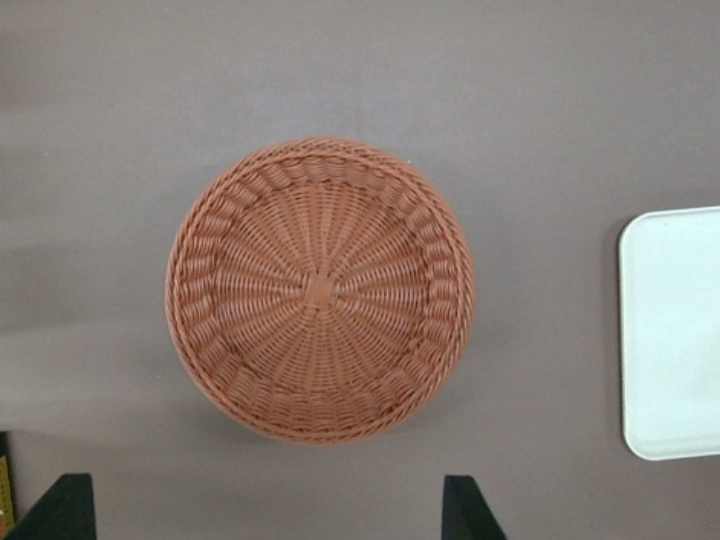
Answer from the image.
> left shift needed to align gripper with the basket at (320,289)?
No
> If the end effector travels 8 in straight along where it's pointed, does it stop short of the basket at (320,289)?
Yes
